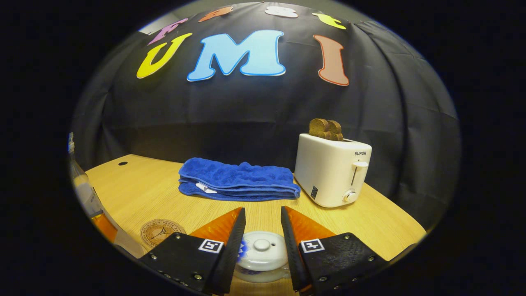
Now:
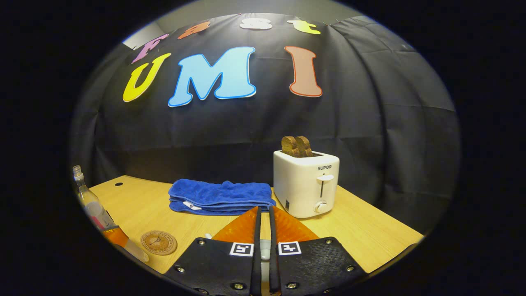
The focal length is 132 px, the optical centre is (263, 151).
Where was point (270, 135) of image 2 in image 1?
[295, 118]
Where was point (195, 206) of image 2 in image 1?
[209, 189]
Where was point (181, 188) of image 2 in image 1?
[193, 167]
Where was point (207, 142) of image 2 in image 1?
[227, 120]
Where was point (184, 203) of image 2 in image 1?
[196, 185]
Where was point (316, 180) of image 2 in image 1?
[351, 165]
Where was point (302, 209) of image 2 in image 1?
[331, 197]
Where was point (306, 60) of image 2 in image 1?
[334, 50]
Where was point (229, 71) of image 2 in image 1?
[256, 50]
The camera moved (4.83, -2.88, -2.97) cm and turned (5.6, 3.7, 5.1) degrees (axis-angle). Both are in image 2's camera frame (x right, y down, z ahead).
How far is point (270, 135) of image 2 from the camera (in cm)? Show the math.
Match in image 1: (295, 118)
Lens distortion: too large to triangulate
Estimated depth ≈ 48.1 cm
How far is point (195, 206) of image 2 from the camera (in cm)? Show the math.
Match in image 1: (209, 189)
Lens distortion: too large to triangulate
Estimated depth ≈ 30.2 cm
